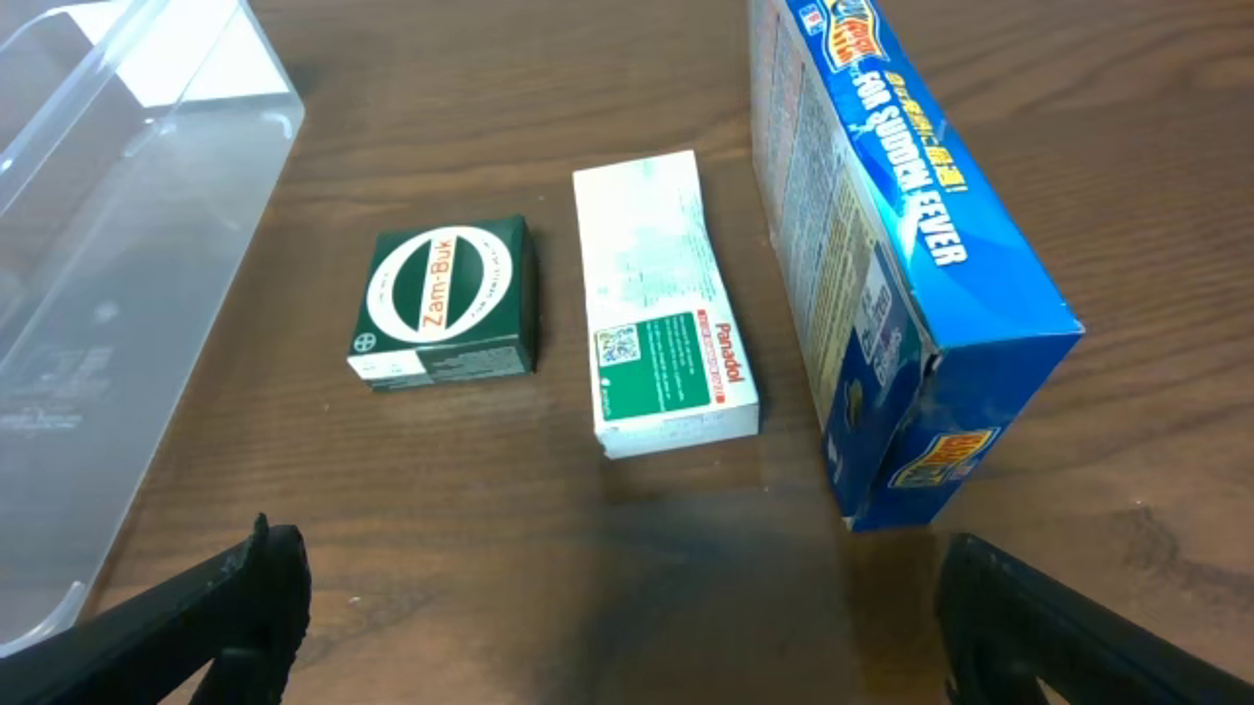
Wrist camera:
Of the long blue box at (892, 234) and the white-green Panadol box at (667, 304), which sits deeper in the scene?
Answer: white-green Panadol box
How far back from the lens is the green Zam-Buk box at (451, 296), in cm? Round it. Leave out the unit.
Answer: 23
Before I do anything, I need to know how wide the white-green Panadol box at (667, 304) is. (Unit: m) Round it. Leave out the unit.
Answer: 0.05
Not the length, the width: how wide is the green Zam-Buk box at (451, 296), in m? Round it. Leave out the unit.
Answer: 0.06
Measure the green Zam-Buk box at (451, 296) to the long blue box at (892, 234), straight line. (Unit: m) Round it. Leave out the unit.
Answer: 0.16
